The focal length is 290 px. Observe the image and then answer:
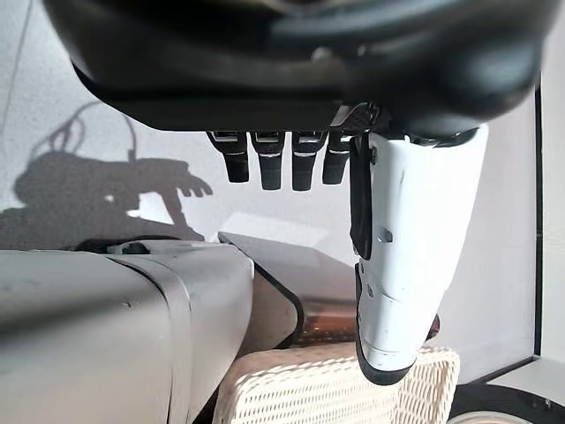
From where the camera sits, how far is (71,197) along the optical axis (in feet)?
1.58

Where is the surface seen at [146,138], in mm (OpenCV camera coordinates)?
(-274, -132, 539)

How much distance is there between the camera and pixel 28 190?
0.45 metres

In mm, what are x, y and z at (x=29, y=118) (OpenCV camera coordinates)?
(-416, -142, 452)

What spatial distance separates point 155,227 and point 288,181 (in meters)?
0.31

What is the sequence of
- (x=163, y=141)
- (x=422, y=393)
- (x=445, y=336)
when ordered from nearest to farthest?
1. (x=422, y=393)
2. (x=163, y=141)
3. (x=445, y=336)

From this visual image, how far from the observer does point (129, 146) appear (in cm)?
52.5

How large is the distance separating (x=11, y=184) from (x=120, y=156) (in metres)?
0.16

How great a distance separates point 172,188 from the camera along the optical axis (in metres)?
0.56

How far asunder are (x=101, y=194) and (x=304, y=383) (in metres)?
0.47

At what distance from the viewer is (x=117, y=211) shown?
1.692 feet

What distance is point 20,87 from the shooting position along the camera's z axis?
0.45 meters

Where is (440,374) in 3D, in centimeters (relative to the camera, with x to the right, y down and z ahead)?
(19.1, 21.1, 36.3)

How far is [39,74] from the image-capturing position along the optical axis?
45.8 cm

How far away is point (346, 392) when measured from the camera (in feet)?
1.09

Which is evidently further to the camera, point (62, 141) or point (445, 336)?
point (445, 336)

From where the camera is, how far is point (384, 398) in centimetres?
37.9

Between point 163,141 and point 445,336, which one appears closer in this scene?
point 163,141

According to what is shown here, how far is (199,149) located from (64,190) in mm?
240

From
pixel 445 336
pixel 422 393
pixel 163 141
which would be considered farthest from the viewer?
pixel 445 336

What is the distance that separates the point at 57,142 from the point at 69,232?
15.1 centimetres

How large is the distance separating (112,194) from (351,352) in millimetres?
472

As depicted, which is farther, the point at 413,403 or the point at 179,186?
the point at 179,186
